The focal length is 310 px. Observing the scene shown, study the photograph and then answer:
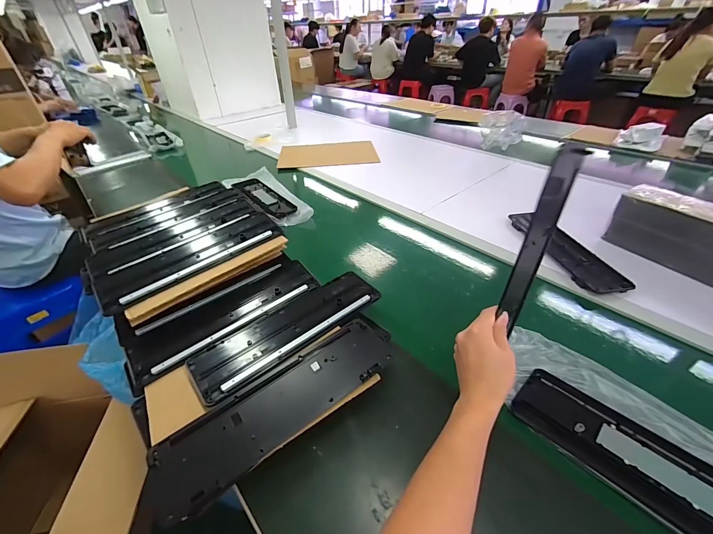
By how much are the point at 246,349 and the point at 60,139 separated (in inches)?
36.39

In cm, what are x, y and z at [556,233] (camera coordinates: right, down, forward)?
(54.2, -9.0, 84.7)

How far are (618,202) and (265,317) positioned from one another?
0.916 m

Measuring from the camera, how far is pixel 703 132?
1.309 m

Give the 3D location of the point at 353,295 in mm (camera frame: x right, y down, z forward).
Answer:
(-5, 56, 628)

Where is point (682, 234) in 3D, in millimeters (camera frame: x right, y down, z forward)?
(811, -80, 779)

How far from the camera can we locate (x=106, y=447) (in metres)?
0.738

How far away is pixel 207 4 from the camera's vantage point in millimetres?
1905

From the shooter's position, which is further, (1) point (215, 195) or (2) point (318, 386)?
(1) point (215, 195)

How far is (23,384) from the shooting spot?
88.5 centimetres

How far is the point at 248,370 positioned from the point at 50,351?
0.843 meters

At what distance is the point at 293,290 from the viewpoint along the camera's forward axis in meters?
0.637

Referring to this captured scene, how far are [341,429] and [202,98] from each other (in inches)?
92.56

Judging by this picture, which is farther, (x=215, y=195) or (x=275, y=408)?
(x=215, y=195)

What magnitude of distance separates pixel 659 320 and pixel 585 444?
0.405 metres

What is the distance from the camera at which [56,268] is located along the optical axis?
3.539 feet

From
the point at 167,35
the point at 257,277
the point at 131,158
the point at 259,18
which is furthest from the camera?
the point at 259,18

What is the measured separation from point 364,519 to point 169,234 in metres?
0.683

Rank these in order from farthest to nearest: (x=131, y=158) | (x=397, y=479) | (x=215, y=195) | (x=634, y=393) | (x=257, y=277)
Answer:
(x=131, y=158) > (x=215, y=195) > (x=257, y=277) > (x=634, y=393) > (x=397, y=479)

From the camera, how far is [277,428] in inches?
17.31

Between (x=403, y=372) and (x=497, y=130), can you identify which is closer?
(x=403, y=372)

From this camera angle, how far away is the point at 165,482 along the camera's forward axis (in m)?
0.401

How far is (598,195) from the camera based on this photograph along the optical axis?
87.6 centimetres
